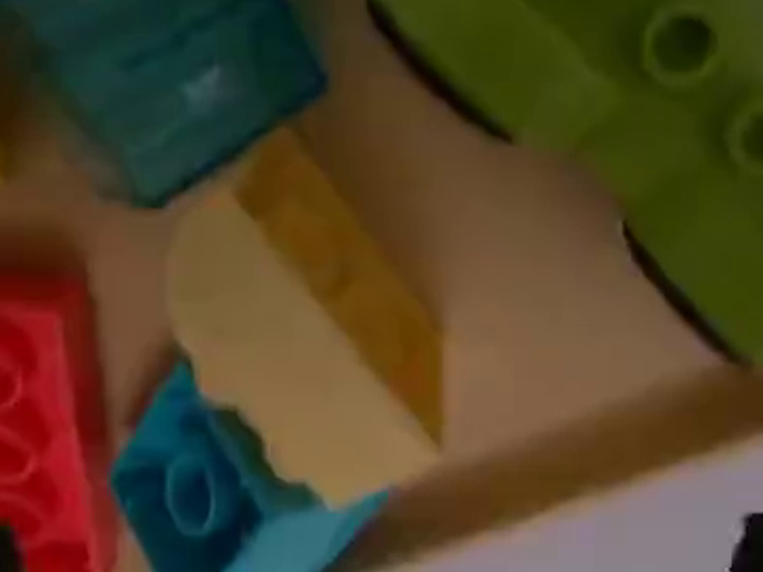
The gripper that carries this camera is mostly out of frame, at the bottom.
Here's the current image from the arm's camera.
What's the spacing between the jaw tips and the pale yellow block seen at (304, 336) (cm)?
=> 2.9 cm
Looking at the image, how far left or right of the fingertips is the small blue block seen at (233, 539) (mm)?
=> 25 mm to the left
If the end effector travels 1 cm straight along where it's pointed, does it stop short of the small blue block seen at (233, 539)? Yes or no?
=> yes
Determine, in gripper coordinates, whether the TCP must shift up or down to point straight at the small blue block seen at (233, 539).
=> down
